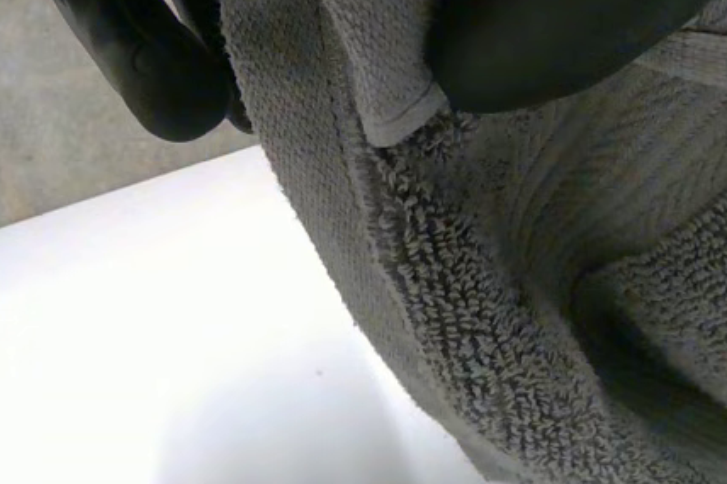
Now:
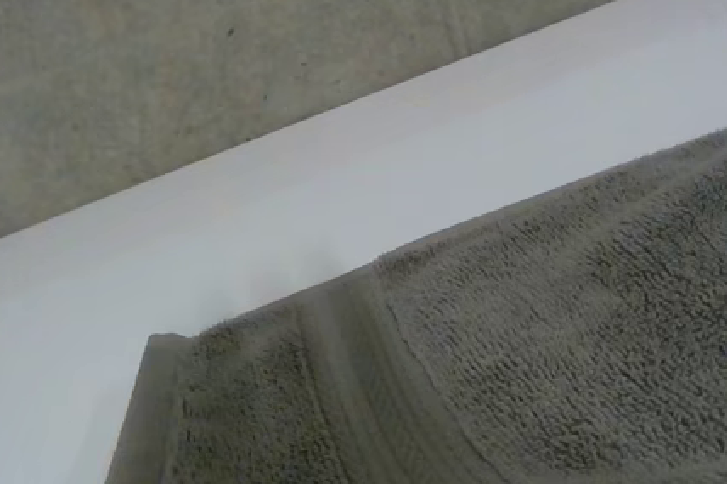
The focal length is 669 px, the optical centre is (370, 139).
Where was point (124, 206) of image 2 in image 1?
[152, 196]
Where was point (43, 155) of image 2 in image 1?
[81, 143]
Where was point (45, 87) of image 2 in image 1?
[86, 82]
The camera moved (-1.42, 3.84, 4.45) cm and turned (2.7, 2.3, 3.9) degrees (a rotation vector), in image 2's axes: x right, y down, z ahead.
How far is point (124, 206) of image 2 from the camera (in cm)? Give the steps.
Same point in image 1: (152, 196)
Lens distortion: small
Corrected for the turn = (152, 196) rotated by (-2.7, -2.3, -3.9) degrees = (126, 245)
Disparity in y = 245 − 206 = 39 px
Pixels from centre = 245 − 139 = 106 px
Depth = (focal length × move down − pixels from centre × move ahead) / disparity = (669 × 3.84 − 106 × 4.45) / 39 = (2568.96 − 471.7) / 39 = 2097.26 / 39 = 53.8 cm
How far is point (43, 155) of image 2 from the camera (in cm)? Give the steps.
Same point in image 1: (81, 143)
Lens distortion: small
Corrected for the turn = (81, 143) rotated by (-2.7, -2.3, -3.9) degrees = (50, 196)
Disparity in y = 196 − 155 = 41 px
Pixels from centre = 196 − 139 = 57 px
Depth = (focal length × move down − pixels from centre × move ahead) / disparity = (669 × 3.84 − 57 × 4.45) / 41 = (2568.96 − 253.65) / 41 = 2315.31 / 41 = 56.5 cm
